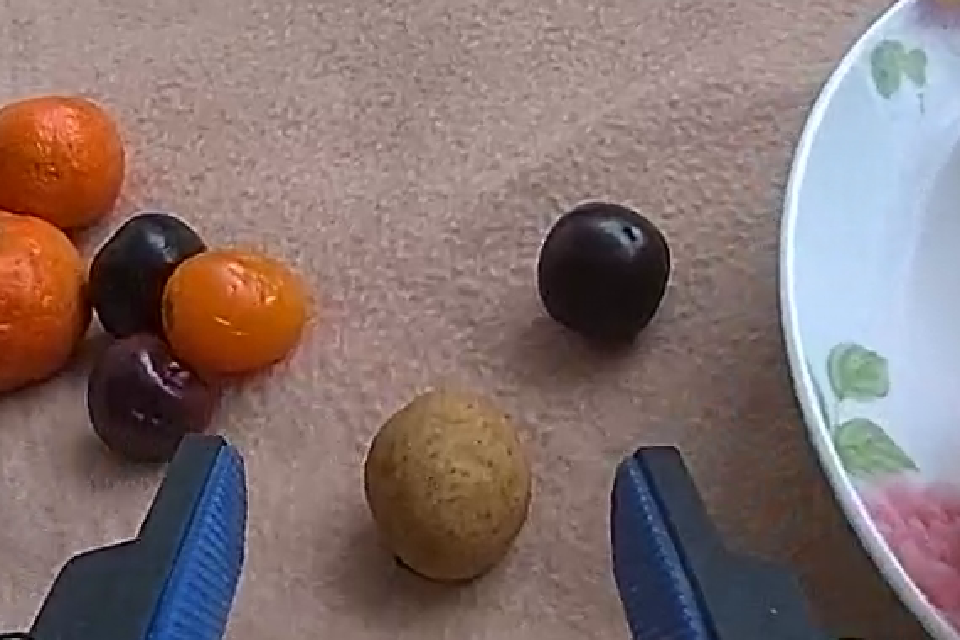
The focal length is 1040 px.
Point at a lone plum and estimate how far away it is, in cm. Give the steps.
Position in the image: (602, 273)
Edges: (571, 333), (634, 208)
Size in the image = √((634 − 571)² + (333 − 208)²) = 140 px
Real size ≈ 2.5 cm
Depth = focal length × real size ÷ size in the image = 1040 × 2.5 ÷ 140 = 18.6 cm
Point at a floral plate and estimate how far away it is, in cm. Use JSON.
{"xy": [918, 155], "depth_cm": 17.5}
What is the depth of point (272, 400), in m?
0.20
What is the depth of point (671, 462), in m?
0.11
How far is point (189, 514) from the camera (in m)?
0.10
